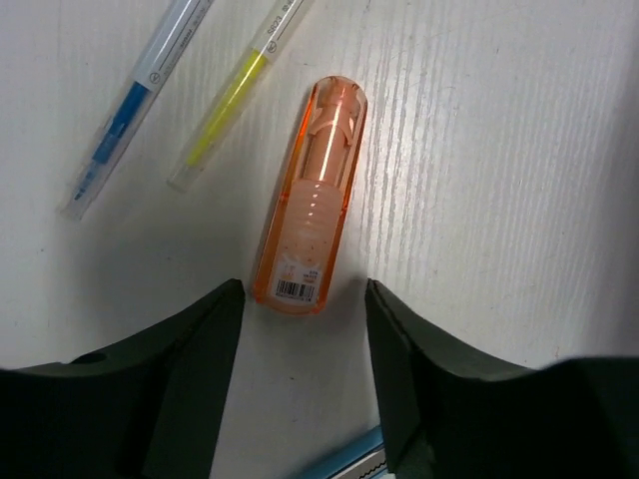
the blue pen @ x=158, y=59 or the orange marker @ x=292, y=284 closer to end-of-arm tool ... the orange marker
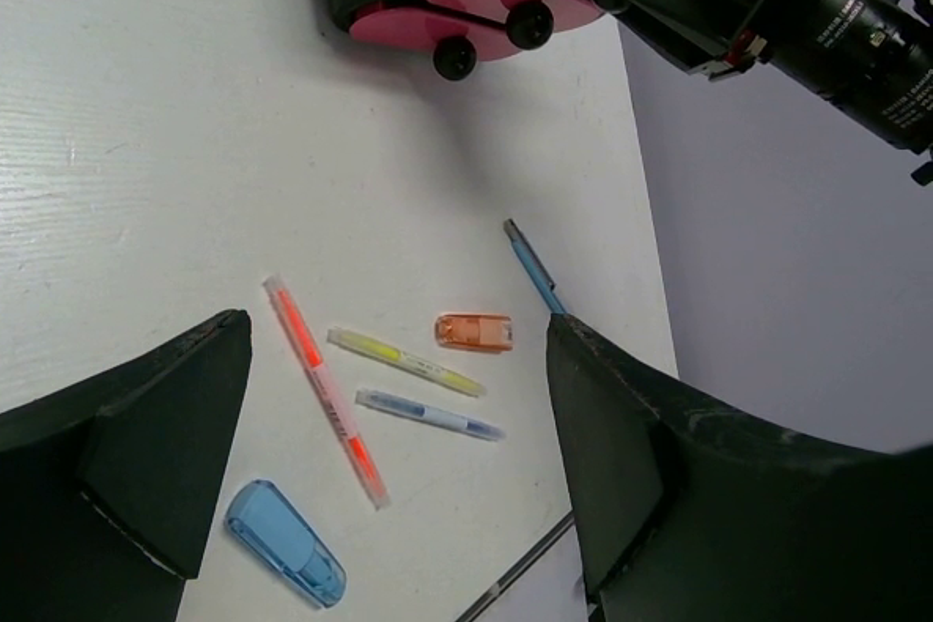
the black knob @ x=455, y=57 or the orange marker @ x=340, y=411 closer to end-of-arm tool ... the orange marker
